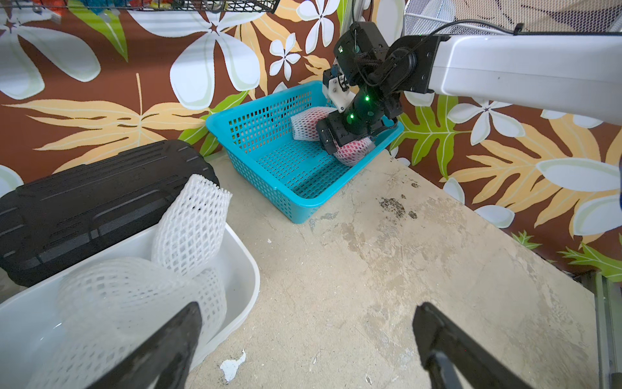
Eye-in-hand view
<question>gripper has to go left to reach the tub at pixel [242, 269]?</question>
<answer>Yes</answer>
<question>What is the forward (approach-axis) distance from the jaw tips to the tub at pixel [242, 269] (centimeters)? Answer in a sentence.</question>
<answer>Counting only the direction the gripper points, the tub at pixel [242, 269] is ahead of the jaw tips by 16 centimeters.</answer>
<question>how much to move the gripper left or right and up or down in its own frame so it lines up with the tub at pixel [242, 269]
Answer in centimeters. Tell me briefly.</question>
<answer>You'd move 9 centimeters left and 13 centimeters down.</answer>
